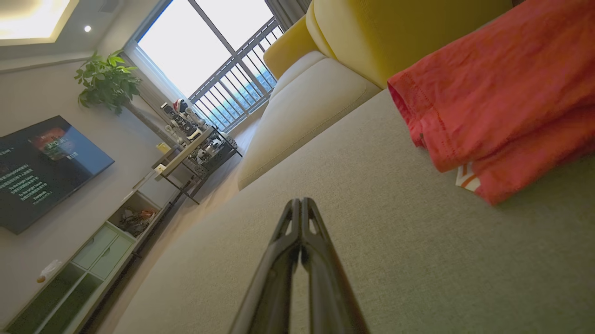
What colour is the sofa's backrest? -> Mustard yellow
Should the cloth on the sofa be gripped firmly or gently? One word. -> Gently
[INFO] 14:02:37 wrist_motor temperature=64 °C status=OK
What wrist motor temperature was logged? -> The logged wrist motor temperature was 64 °C.
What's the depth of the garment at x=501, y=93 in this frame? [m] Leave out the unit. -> 0.18
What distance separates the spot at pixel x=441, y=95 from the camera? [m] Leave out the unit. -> 0.21
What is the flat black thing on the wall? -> A television
